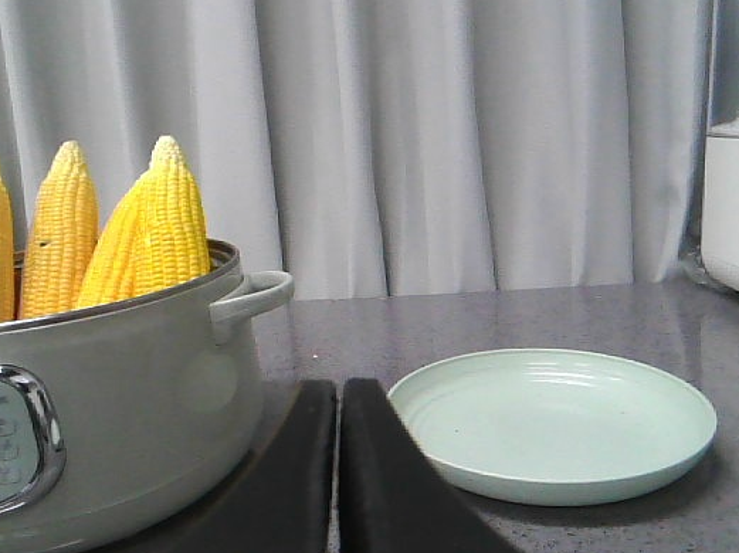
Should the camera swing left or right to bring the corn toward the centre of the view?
left
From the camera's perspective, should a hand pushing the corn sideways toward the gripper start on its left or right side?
left
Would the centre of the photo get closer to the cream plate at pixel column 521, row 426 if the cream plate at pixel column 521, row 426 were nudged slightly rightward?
no
